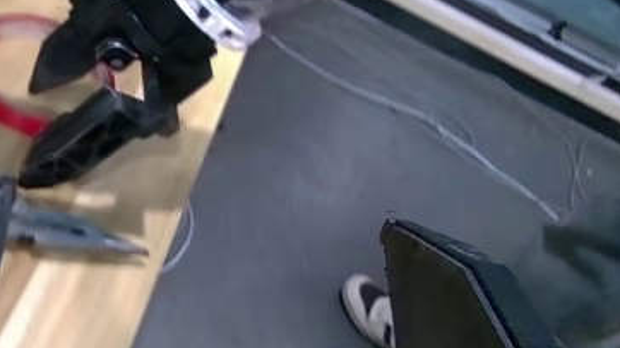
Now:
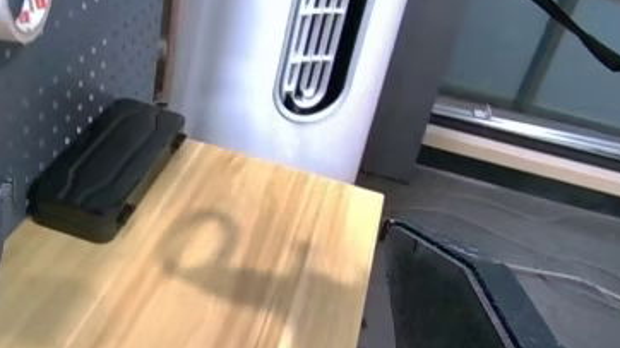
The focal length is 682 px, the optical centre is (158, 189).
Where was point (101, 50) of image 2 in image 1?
out of view
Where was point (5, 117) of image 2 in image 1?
out of view
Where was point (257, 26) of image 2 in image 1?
out of view
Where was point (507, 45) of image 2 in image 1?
out of view
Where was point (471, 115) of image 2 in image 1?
out of view
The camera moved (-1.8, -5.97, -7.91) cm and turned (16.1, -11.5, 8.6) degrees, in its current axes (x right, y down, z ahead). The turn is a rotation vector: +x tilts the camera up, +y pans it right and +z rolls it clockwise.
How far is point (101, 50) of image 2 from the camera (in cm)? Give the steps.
Same point in image 1: out of view, so can't triangulate
Depth by eye ~ 60.8 cm
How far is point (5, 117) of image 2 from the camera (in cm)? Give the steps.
Same point in image 1: out of view, so can't triangulate
Depth by eye ~ 48.0 cm
